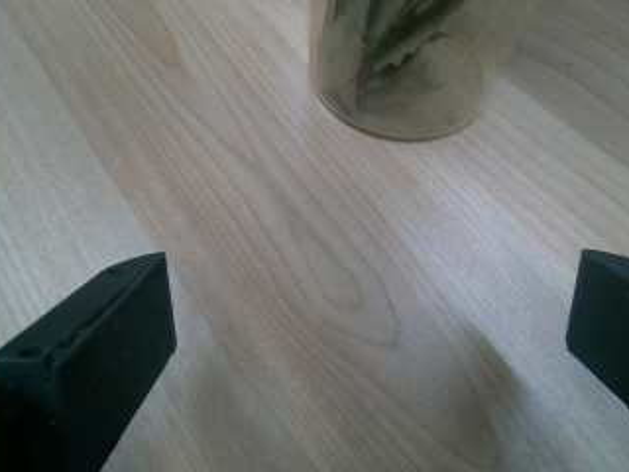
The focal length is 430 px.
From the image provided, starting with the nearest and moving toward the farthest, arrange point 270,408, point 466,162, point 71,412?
point 71,412
point 270,408
point 466,162

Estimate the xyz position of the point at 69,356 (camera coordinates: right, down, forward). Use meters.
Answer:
(-0.032, 0.016, 0.056)

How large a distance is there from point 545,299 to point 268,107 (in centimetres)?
10.5

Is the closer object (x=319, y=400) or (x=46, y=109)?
(x=319, y=400)

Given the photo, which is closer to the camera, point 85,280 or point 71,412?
point 71,412

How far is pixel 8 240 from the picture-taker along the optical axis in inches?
4.85

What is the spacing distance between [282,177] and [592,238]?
0.096 metres

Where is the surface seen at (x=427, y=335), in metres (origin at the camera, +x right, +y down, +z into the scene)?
(0.030, 0.026, 0.113)

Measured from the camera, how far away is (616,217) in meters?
0.128

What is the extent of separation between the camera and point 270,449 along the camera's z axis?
3.99 inches

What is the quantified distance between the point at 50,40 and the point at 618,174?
0.662 feet

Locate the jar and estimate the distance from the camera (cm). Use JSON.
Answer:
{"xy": [411, 63], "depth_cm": 11.3}

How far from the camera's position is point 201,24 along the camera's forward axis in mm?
161

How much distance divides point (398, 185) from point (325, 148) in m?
0.026

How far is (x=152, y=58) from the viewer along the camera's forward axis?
0.154m

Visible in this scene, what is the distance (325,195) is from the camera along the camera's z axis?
0.428 feet

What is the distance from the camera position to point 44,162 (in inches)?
5.30

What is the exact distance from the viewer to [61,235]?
0.408ft
